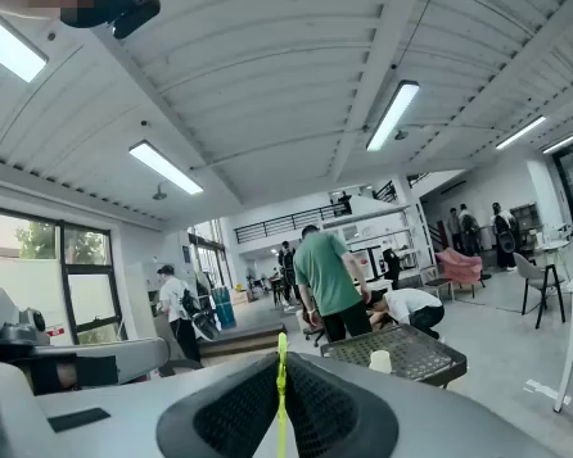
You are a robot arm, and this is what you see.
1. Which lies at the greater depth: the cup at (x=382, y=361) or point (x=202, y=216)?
point (x=202, y=216)
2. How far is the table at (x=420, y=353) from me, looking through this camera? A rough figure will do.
72 centimeters
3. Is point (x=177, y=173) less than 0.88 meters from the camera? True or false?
false
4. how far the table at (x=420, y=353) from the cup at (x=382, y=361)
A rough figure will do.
27 centimeters
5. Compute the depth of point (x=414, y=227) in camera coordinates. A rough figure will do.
329 centimeters
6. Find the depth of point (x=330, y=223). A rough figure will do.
331 centimeters
